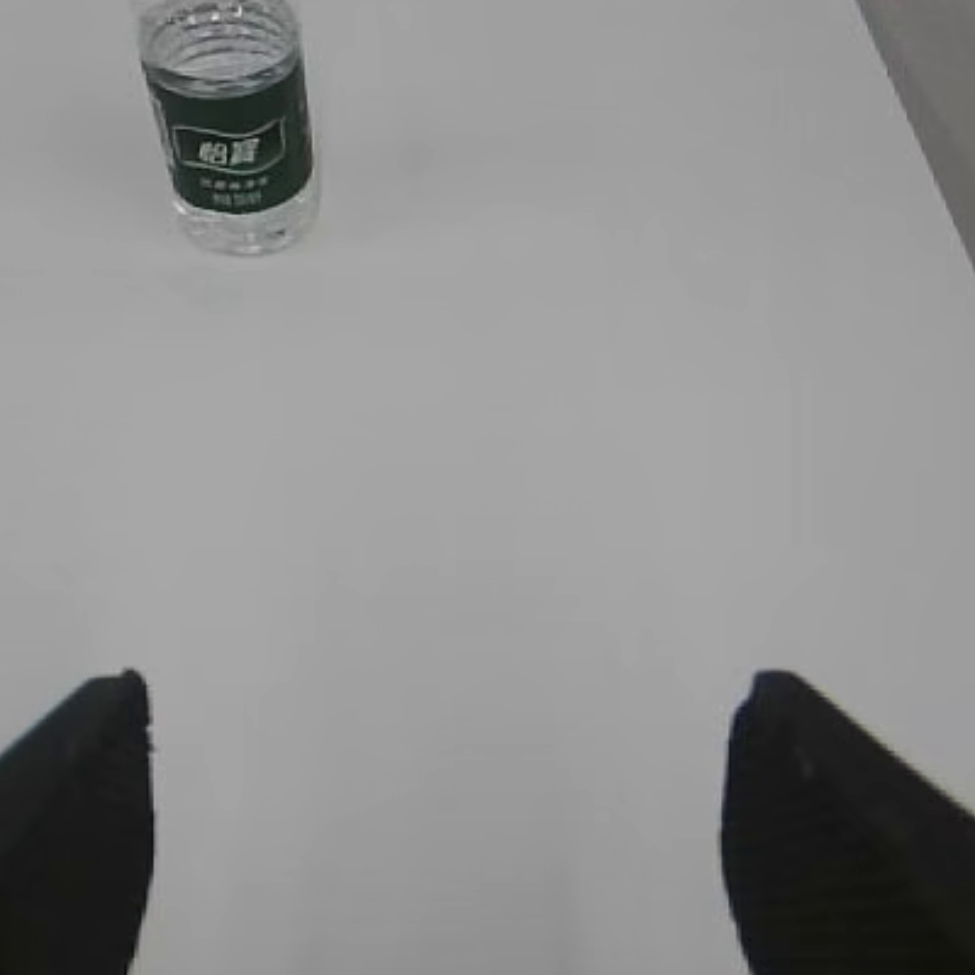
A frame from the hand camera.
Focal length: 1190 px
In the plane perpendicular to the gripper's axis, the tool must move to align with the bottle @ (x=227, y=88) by 6.6 centimetres left and 1.9 centimetres up.
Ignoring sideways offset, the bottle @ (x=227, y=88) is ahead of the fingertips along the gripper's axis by 34.3 centimetres.
